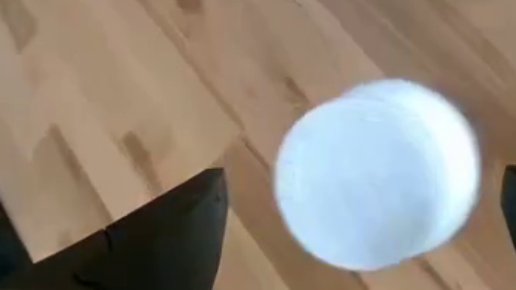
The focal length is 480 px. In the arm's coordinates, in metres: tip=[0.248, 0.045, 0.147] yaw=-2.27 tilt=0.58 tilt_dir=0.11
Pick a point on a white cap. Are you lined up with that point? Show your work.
White cap: pixel (377, 169)
Spot straight below the gripper: (402, 174)
Gap right in the image ≈ -0.006 m
Gap up in the image ≈ 0.001 m
Image right, in the arm's axes = (cos(yaw), sin(yaw)) = (cos(-2.27), sin(-2.27)) = (-0.644, -0.765)
Image up, in the arm's axes = (-sin(yaw), cos(yaw)) = (0.765, -0.644)
Move = gap right × image right + gap up × image up = -0.006 × (-0.644, -0.765) + 0.001 × (0.765, -0.644) = (0.005, 0.004) m
New position = tip + move = (0.248, 0.045) + (0.005, 0.004) = (0.253, 0.049) m
Distance to move = √(0.005² + 0.004²) = 0.006 m
Lined up (within 0.02 m)? 0.006 < 0.02, so yes
